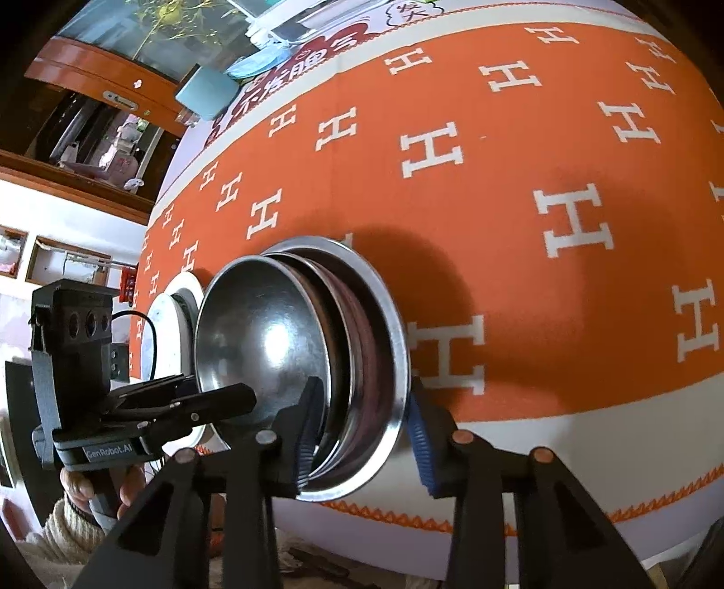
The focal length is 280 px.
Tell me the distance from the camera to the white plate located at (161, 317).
About 31.8 cm
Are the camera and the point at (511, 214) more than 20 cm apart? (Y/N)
N
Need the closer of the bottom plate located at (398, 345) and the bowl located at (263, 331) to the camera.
The bottom plate
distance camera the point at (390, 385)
About 11.4 cm
